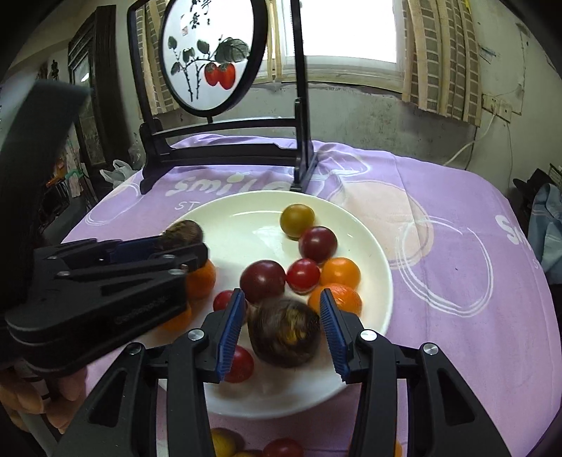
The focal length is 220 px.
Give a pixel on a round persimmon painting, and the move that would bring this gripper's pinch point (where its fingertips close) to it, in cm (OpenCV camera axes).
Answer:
[213,58], offset (-10.8, -31.8, 10.8)

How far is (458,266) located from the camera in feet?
0.63

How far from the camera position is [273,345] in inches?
4.57

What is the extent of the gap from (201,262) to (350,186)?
257 mm

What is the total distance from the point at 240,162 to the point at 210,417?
380mm

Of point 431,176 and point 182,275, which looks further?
point 431,176

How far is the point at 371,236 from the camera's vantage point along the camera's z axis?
0.689 feet

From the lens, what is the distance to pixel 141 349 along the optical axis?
0.06m

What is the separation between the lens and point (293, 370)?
146 millimetres

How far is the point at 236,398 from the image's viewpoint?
4.79 inches

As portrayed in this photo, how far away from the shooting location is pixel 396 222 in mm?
253

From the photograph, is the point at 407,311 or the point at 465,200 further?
the point at 465,200

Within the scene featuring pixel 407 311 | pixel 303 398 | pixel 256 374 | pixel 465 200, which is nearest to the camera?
pixel 303 398

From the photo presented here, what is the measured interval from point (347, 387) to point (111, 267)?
179 mm

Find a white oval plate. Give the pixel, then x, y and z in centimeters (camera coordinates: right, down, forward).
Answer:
(372, 253), at (9.0, 1.4, 20.1)

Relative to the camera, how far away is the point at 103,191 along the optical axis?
4.178ft

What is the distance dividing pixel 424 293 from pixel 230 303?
0.618 feet

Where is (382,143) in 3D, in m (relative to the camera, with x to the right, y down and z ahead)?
(0.449, -0.425, 0.824)

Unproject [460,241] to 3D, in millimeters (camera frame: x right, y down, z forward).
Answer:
(238, 3, 216)
